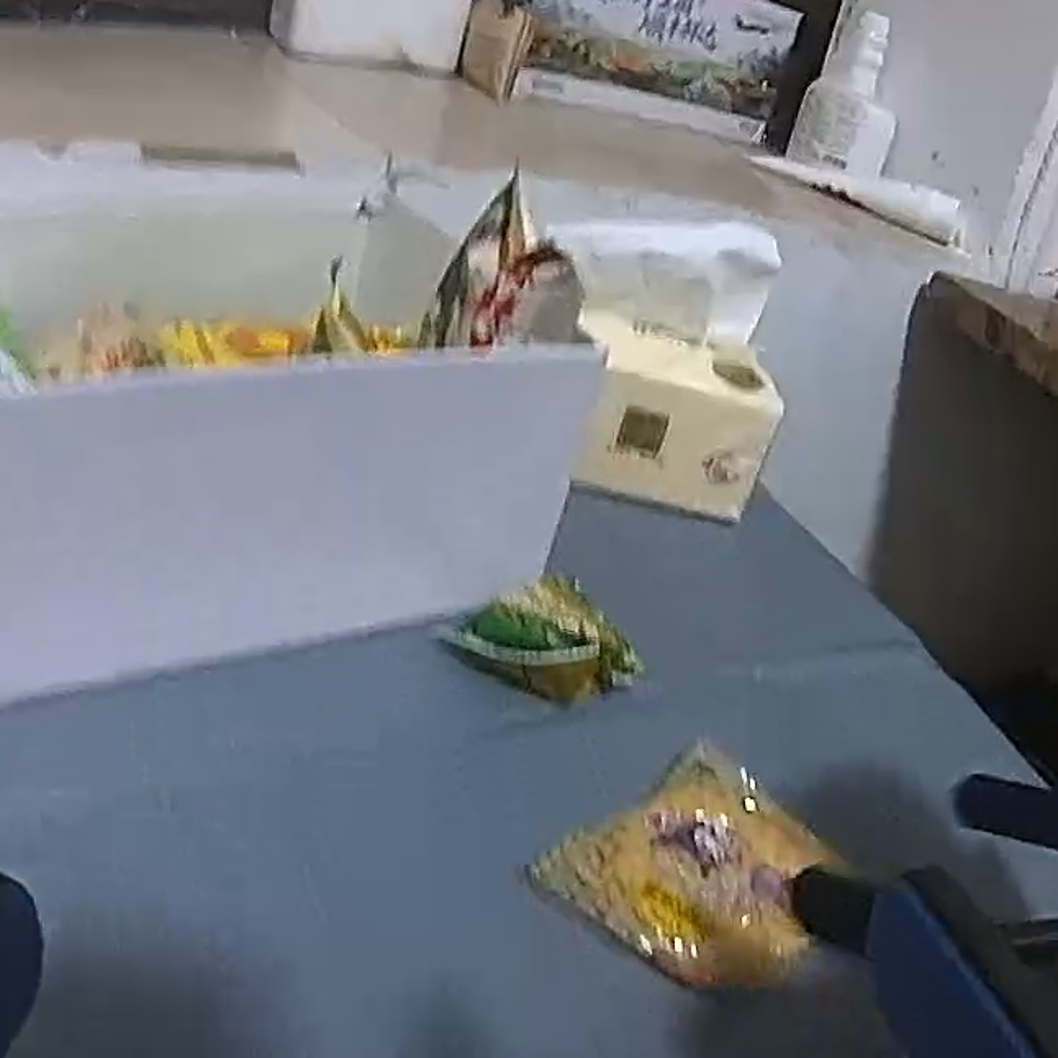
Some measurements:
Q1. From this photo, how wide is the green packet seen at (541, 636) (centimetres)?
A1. ~5.0cm

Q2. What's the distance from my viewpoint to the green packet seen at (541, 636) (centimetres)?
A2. ~36.9cm

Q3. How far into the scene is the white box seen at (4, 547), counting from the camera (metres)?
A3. ~0.285m

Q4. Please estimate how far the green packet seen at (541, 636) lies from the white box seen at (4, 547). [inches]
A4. ~7.5in

